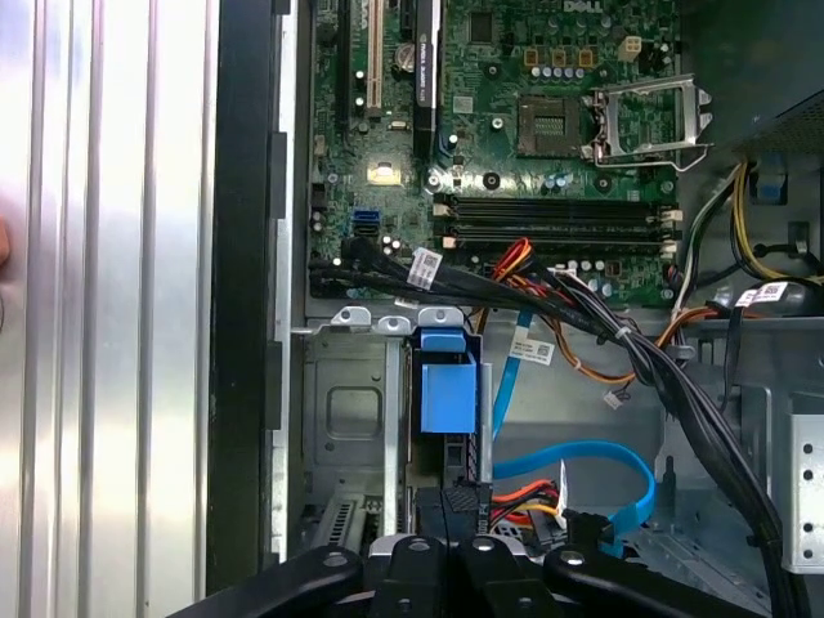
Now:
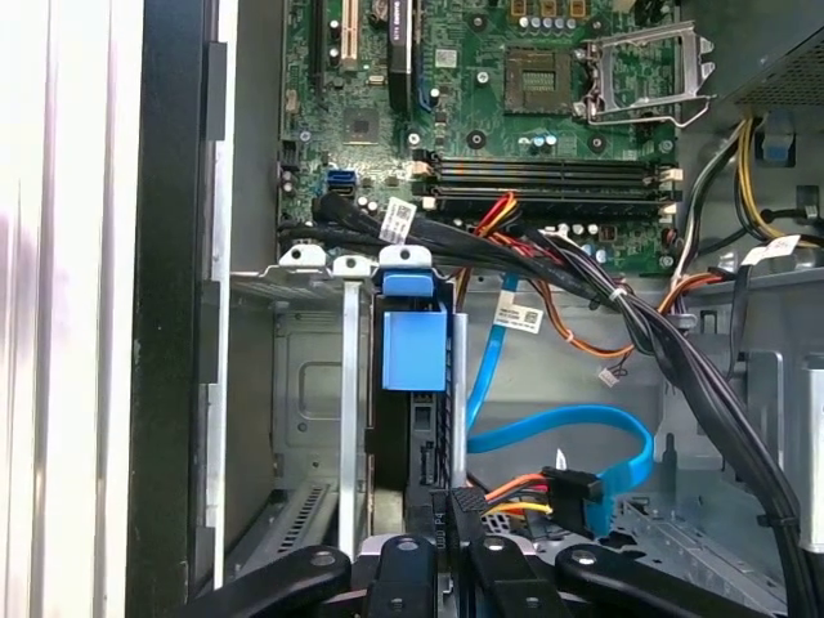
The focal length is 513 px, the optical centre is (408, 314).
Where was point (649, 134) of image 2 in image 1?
[652, 176]
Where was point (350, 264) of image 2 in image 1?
[393, 323]
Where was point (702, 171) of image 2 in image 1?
[700, 211]
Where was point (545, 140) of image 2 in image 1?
[555, 182]
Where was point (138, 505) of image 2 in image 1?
[215, 536]
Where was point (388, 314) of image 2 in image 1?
[425, 367]
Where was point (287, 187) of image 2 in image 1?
[317, 227]
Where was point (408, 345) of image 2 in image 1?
[443, 394]
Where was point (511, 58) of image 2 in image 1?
[524, 105]
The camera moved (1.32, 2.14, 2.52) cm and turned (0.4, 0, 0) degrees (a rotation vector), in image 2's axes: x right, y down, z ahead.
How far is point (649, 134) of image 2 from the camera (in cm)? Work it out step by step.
Same point in image 1: (652, 176)
Lens distortion: small
Corrected for the turn = (652, 176) rotated by (-0.4, 0, 0) degrees = (652, 180)
Shift in y = 180 - 134 = 46 px
Pixels from centre = 180 - 314 = -134 px
Depth = (focal length * move down - pixels from centre * move ahead) / shift = (513 * 2.14 - (-134) * 2.52) / 46 = (1097.82 - (-337.68)) / 46 = 1435.5 / 46 = 31.2 cm
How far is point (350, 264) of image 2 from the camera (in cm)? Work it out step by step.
Same point in image 1: (393, 323)
Lens distortion: small
Corrected for the turn = (393, 323) rotated by (-0.4, 0, 0) degrees = (393, 327)
Shift in y = 327 - 264 = 63 px
Pixels from centre = 327 - 314 = 13 px
Depth = (focal length * move down - pixels from centre * move ahead) / shift = (513 * 2.14 - 13 * 2.52) / 63 = (1097.82 - 32.76) / 63 = 1065.06 / 63 = 16.9 cm
